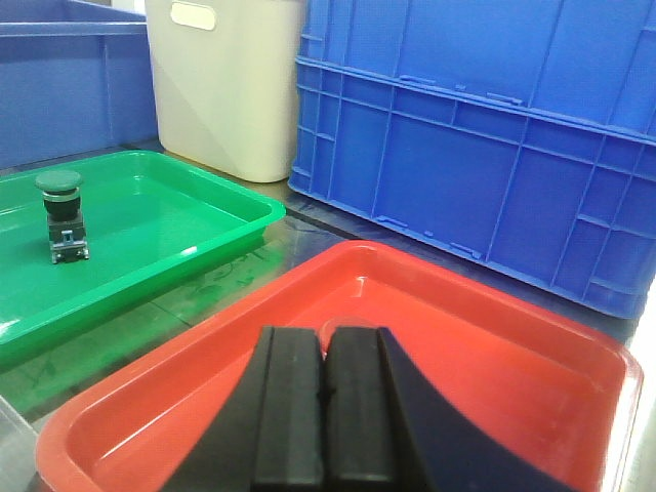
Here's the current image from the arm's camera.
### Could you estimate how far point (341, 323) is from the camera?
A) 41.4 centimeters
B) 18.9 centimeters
A) 41.4 centimeters

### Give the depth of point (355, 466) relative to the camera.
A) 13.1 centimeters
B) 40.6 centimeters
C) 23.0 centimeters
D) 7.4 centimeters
D) 7.4 centimeters

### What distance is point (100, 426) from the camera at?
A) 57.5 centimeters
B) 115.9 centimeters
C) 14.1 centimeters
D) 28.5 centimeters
D) 28.5 centimeters

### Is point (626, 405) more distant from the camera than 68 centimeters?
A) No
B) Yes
A) No

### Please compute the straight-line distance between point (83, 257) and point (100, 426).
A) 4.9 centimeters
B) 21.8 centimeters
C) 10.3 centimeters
B) 21.8 centimeters

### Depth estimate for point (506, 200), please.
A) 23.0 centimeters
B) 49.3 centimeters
B) 49.3 centimeters

